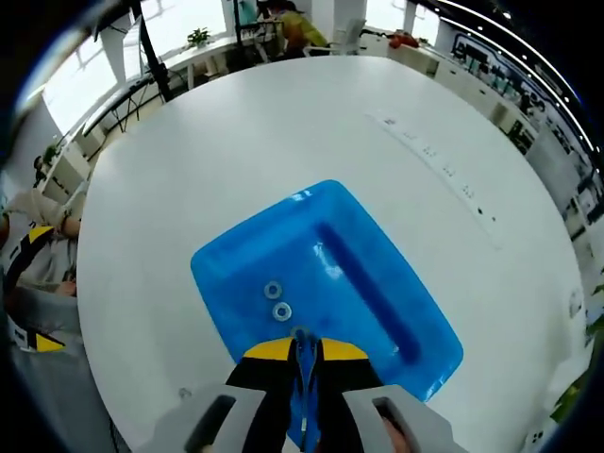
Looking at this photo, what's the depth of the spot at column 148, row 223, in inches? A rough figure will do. 8 inches.
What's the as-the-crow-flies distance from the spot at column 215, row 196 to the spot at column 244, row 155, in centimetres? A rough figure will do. 7 centimetres.
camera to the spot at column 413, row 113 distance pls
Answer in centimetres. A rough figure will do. 29 centimetres.
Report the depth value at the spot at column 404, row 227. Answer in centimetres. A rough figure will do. 19 centimetres.
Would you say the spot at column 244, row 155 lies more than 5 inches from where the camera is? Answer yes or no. Yes.
